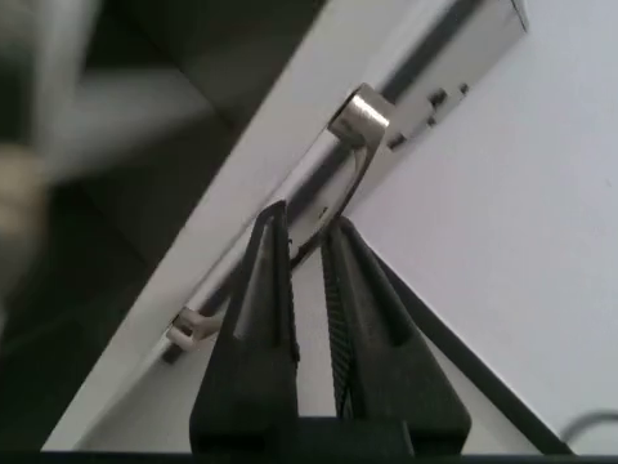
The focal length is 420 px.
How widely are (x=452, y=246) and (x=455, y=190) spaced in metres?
0.149

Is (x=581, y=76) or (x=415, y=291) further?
(x=415, y=291)

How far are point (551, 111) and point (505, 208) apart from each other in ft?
0.759

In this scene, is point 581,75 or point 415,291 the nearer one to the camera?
point 581,75

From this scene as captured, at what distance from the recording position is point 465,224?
1096 mm

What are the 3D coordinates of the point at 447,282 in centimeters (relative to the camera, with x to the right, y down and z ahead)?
(34.9, 13.0, 110.4)

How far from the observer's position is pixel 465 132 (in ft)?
3.354

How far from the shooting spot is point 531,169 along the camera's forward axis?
1000mm

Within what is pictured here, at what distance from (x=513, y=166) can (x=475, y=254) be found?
0.733 ft

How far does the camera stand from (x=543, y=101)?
0.945 m

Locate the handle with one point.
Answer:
(346, 181)

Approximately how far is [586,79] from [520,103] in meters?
0.121

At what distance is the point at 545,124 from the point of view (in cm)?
95.9

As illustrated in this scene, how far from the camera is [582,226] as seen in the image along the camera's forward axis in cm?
99.8

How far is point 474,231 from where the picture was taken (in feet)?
3.582

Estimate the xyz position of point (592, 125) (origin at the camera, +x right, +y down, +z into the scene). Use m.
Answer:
(0.592, -0.223, 0.931)

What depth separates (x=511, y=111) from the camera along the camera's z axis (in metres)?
0.974
